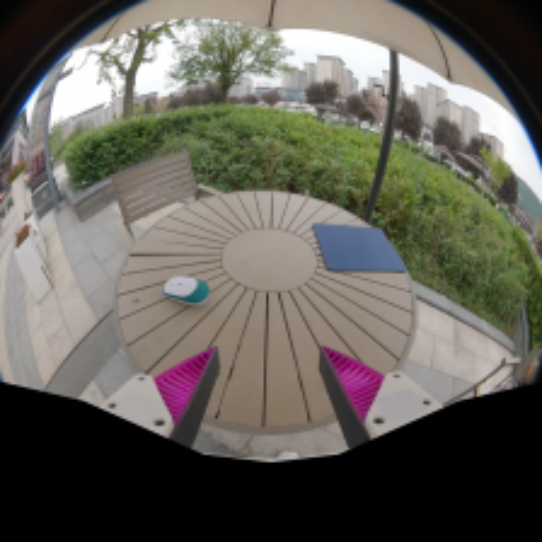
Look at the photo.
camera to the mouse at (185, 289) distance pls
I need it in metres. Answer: 0.385
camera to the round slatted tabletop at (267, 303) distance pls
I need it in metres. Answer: 0.418
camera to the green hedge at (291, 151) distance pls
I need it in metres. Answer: 1.804
